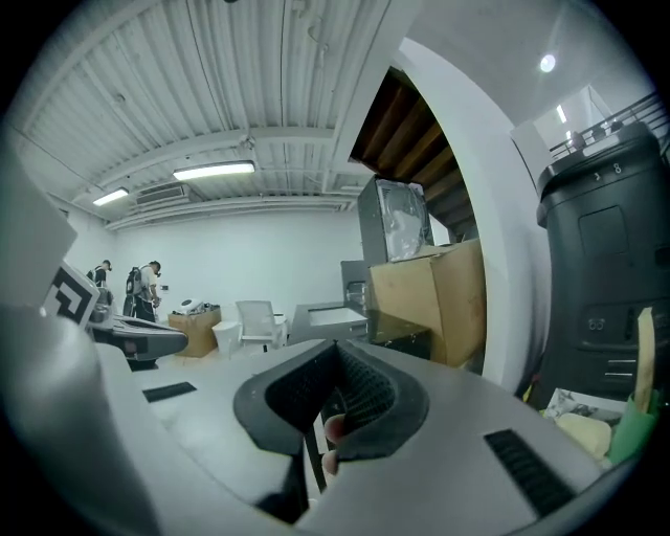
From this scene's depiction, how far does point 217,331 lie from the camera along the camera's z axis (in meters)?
1.99

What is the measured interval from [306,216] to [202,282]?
8.076 feet

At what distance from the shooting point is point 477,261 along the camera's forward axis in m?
0.50

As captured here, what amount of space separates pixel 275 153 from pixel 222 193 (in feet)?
5.21

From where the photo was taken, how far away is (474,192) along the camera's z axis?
18.34 inches

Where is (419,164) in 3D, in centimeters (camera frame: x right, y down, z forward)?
(103.7, -119.9, 166.0)

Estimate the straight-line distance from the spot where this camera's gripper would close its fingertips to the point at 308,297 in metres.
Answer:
2.93

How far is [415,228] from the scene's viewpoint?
4.372ft

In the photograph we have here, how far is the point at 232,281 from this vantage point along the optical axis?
2.65 metres

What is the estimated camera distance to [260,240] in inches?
113.01

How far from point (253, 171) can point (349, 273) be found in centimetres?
230.3

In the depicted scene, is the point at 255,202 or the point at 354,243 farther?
the point at 354,243

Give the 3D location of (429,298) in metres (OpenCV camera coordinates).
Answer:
(0.327, 0.134, 0.496)

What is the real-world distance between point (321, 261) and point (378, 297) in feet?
7.36

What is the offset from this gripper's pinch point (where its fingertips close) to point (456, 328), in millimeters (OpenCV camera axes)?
(442, 191, 355)

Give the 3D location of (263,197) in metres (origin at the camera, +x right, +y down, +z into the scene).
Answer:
(-1.326, -1.152, 2.603)

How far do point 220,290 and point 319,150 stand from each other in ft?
9.76

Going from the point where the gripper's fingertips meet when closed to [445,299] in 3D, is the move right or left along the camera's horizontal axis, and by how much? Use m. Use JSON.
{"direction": "right", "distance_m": 0.378}

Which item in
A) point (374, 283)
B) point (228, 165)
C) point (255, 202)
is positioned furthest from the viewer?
point (255, 202)

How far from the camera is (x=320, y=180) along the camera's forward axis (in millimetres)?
2716

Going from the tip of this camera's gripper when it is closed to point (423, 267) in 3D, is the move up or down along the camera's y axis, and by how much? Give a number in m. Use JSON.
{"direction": "up", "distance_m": 0.030}

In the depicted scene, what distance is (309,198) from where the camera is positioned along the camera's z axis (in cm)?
276.2

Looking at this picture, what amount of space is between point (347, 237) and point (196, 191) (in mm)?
3244

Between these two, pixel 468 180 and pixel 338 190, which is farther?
pixel 338 190

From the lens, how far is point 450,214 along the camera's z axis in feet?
6.64

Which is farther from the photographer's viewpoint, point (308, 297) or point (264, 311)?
point (308, 297)

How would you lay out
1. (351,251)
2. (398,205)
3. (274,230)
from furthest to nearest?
(351,251) → (274,230) → (398,205)
